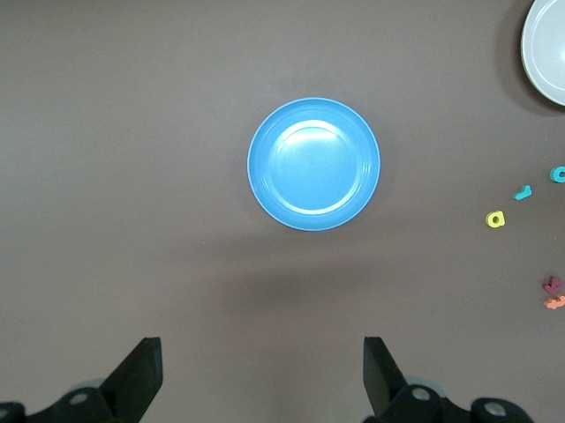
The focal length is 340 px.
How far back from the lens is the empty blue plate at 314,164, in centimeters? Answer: The empty blue plate at 314,164 sits about 52.9 centimeters away.
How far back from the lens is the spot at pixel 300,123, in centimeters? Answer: The spot at pixel 300,123 sits about 51.7 centimeters away.
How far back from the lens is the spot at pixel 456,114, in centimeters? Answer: The spot at pixel 456,114 sits about 51.8 centimeters away.
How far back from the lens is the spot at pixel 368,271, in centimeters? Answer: The spot at pixel 368,271 sits about 56.0 centimeters away.
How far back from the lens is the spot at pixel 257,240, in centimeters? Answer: The spot at pixel 257,240 sits about 55.4 centimeters away.
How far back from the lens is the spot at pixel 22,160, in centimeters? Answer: The spot at pixel 22,160 sits about 53.8 centimeters away.
